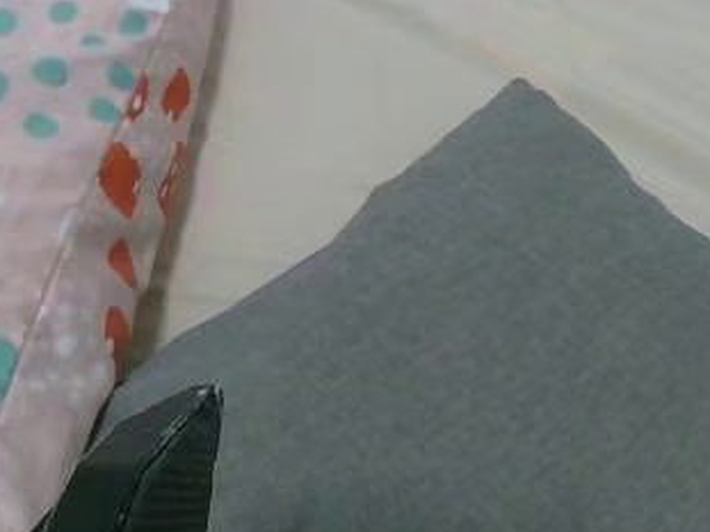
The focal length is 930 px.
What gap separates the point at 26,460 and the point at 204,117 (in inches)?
9.94

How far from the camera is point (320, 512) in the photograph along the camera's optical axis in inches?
10.85

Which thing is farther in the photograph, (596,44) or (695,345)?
(596,44)

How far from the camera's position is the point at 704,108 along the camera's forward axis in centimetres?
53.3

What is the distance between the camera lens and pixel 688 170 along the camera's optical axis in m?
0.506

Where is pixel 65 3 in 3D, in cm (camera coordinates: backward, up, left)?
(-39.9, 10.9, 12.0)

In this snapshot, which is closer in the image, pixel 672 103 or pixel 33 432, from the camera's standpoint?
pixel 33 432

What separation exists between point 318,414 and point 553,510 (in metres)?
0.080

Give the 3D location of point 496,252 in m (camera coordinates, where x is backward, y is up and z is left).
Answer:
(-0.341, 0.005, -0.052)

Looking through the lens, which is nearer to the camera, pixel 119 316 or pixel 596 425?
pixel 596 425

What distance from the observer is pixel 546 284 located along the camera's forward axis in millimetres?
328

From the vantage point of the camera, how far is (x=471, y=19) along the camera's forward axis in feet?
1.846

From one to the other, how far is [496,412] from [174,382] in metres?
0.111

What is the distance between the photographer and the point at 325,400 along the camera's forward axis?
0.301m

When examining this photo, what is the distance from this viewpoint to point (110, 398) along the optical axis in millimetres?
328

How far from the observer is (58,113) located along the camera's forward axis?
0.363m

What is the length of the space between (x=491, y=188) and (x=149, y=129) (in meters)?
0.146

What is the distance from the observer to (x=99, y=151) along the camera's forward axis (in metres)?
0.366

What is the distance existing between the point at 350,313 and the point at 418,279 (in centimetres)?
2.8

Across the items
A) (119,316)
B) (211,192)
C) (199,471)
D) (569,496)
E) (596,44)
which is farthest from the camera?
(596,44)

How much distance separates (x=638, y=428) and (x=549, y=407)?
3.0 cm

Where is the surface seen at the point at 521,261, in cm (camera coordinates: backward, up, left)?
(-33.7, 0.1, -6.1)

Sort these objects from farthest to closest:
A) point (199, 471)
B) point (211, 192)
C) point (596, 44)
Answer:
point (596, 44) → point (211, 192) → point (199, 471)
